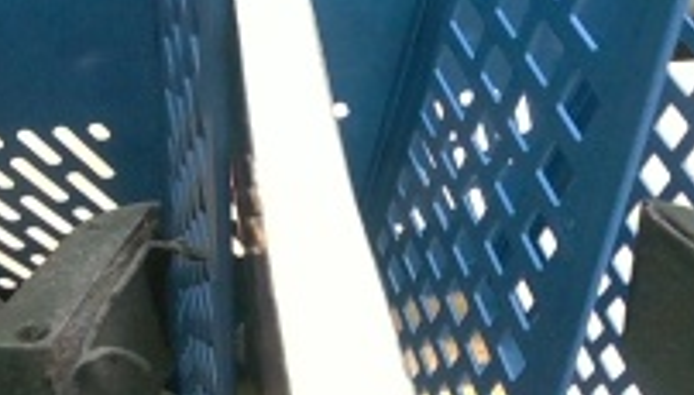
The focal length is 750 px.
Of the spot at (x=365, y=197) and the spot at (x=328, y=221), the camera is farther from the spot at (x=365, y=197).
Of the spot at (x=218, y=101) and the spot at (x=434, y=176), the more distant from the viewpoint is the spot at (x=434, y=176).
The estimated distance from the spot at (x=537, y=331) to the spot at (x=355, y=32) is four inches.
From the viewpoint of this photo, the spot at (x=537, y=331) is eight inches away.
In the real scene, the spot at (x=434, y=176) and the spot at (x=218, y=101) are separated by six inches, point to point.
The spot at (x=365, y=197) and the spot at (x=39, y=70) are five inches apart.
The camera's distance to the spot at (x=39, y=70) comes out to eight inches.
